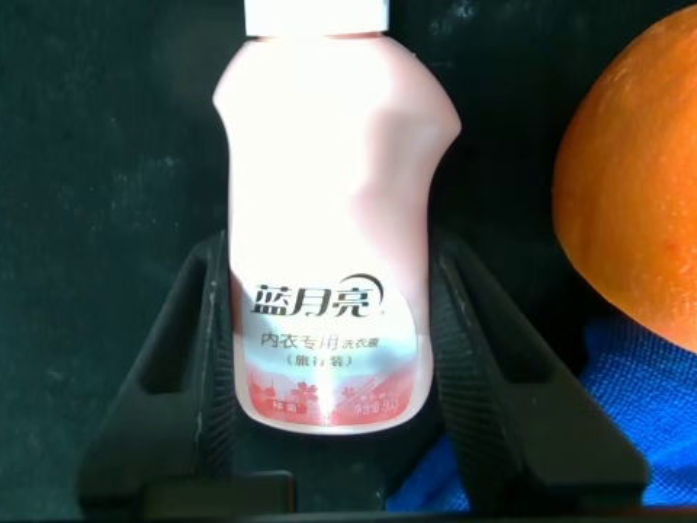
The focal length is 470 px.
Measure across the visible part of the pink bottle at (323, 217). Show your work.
True size ≈ 4.2 cm
Endpoints: (230, 217), (426, 217)
Size in the image = 426 − 230 = 196 px
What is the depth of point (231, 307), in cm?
10.5
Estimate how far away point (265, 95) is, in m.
0.09
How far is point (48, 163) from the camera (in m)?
0.12
